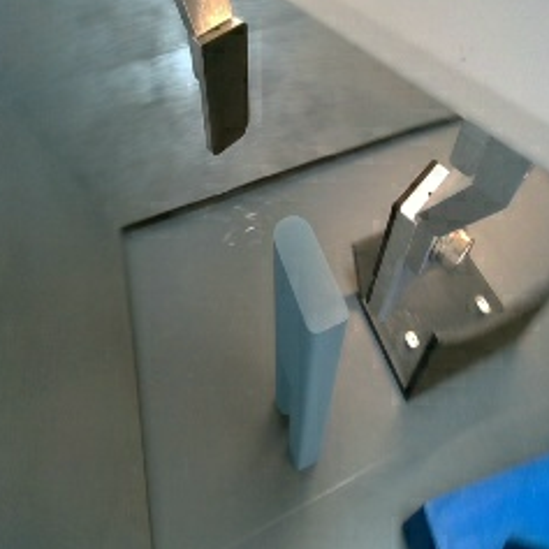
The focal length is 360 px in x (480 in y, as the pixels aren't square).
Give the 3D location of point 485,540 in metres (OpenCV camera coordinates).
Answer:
(0.121, 0.115, 0.205)

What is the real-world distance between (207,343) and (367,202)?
0.210 meters

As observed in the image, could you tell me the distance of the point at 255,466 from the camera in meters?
0.274

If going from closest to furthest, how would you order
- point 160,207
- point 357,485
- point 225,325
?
point 357,485, point 225,325, point 160,207

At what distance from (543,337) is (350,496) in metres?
0.210

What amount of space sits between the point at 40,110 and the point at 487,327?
42.2 centimetres

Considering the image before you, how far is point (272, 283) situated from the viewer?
35.3cm

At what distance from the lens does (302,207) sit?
0.400 metres

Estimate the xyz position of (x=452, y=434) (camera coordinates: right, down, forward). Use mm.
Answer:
(141, 95, 283)

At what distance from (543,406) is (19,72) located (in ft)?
1.704

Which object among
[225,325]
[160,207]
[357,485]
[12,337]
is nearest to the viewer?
[12,337]

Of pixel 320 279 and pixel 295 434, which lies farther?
pixel 295 434

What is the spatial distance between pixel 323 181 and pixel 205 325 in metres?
0.188

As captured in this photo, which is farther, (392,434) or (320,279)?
(392,434)

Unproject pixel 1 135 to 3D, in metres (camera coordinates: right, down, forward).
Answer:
(-0.238, -0.091, 0.312)

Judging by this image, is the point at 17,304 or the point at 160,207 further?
the point at 160,207

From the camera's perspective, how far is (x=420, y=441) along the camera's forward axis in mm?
281

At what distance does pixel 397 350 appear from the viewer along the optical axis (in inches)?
12.22

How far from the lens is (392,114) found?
1.450 ft

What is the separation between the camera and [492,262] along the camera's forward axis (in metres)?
0.362

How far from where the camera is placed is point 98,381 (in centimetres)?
27.2

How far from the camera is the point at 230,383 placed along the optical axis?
1.002 feet

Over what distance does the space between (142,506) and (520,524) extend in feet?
0.786
